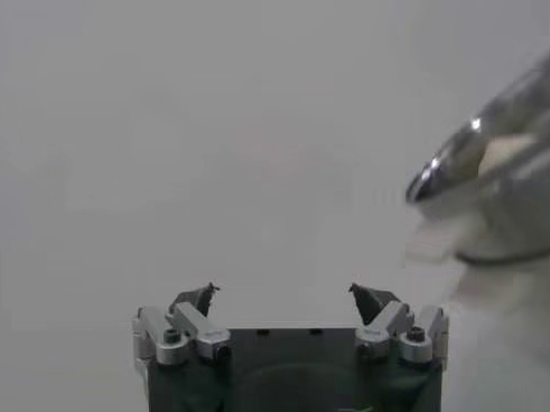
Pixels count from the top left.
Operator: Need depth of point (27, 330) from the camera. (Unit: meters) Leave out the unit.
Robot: 0.603
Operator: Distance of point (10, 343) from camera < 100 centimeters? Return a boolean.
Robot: true
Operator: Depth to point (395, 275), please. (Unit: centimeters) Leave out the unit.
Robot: 62.6
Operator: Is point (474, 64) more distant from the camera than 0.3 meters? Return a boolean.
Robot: true
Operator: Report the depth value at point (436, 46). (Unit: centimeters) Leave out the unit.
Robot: 64.9
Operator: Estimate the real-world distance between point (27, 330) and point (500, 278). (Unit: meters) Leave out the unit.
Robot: 0.689
